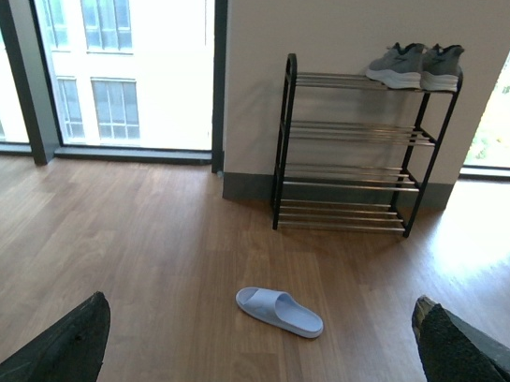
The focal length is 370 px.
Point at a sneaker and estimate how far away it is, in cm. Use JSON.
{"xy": [398, 69], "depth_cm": 98.6}
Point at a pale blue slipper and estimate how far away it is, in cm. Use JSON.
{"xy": [275, 308], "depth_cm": 82.1}
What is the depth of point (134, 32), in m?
1.575
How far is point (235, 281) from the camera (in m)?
0.966
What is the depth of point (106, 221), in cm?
122.2
